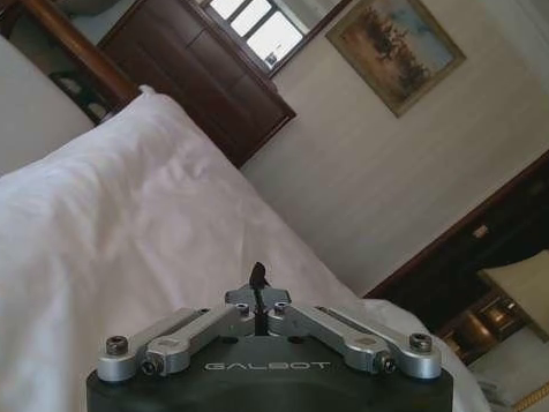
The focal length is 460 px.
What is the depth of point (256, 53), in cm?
316.5
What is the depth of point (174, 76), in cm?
277.9
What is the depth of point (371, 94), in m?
3.259
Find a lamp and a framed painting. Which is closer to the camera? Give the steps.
Lamp: pixel (541, 284), depth: about 215.2 cm
Framed painting: pixel (390, 37), depth: about 313.9 cm
Compare the depths: 215.2 < 313.9
Answer: lamp
